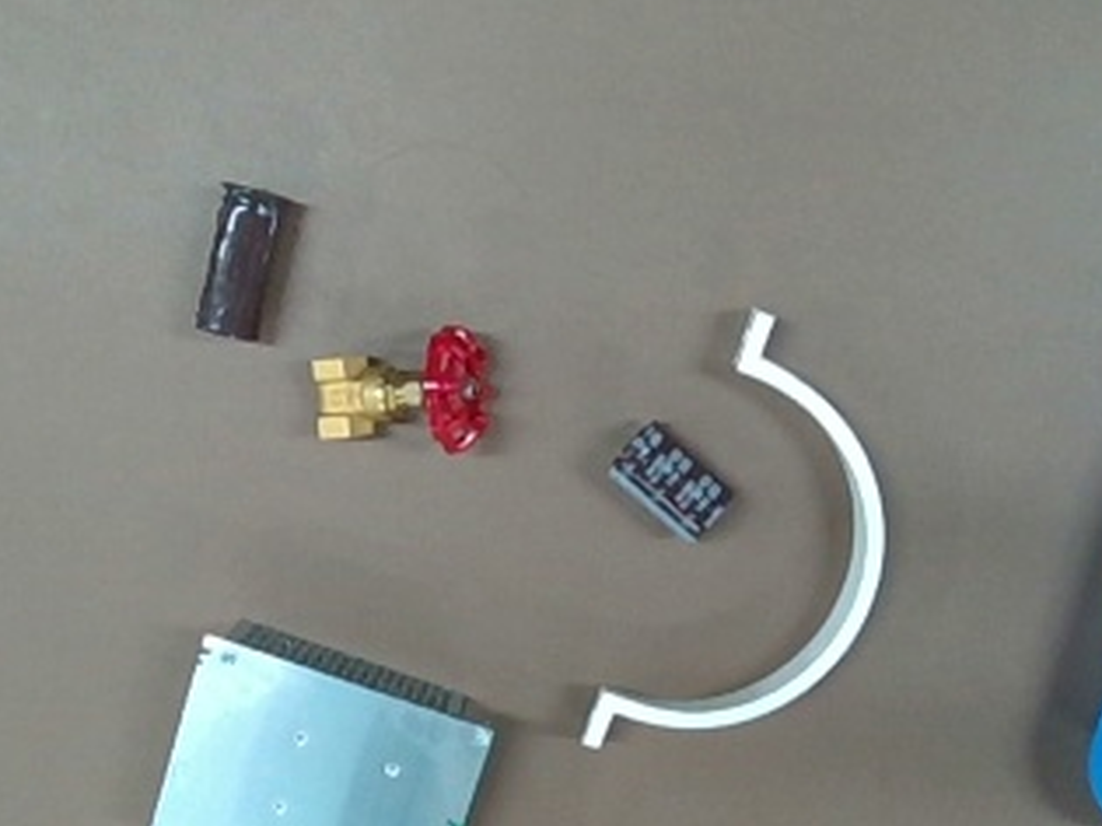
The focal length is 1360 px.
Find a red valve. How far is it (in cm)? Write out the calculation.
Location: (456, 379)
Endpoints: (458, 327), (458, 453)
Size in the image = 453 - 327 = 126 px
True size: about 5.1 cm
Depth = focal length * true size / size in the image = 1360 * 5.1 / 126 = 55.0 cm
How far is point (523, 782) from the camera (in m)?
0.62
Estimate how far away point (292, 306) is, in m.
0.58
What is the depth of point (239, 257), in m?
0.56
